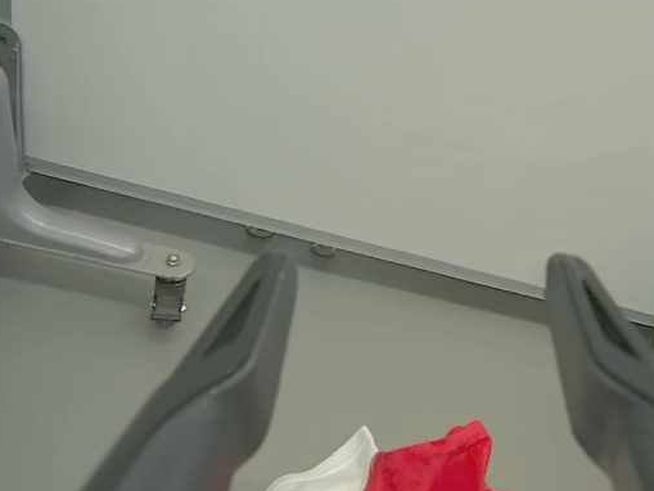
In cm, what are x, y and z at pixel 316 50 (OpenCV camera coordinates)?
(-0.9, -20.9, 67.5)

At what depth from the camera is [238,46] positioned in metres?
0.68

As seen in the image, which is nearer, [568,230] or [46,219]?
[46,219]

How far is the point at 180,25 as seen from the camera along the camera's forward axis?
26.46 inches

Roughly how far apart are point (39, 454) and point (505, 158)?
0.57 meters

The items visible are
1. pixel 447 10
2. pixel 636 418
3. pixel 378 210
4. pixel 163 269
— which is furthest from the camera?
pixel 378 210

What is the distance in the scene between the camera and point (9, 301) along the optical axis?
0.72 metres

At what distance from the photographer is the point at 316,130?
0.73 m

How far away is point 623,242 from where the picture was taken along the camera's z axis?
780 millimetres

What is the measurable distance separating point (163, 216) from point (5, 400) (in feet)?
1.02

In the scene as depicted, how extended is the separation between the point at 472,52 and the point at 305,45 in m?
0.18

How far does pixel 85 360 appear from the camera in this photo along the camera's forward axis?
685mm

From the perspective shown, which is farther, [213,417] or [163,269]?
[163,269]

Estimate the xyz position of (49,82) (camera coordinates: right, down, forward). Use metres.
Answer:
(-0.304, -0.181, 0.728)

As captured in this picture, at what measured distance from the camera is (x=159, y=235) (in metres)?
0.86

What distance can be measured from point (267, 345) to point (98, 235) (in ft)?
2.14

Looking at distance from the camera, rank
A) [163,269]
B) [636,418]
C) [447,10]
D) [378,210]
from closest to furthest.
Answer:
[636,418] < [447,10] < [163,269] < [378,210]

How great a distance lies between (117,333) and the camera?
2.366 feet

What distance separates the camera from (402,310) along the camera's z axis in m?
0.85

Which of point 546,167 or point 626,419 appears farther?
point 546,167

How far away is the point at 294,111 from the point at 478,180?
0.23 m

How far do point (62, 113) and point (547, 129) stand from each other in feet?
1.83

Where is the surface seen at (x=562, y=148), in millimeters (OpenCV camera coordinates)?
(279, -115, 712)
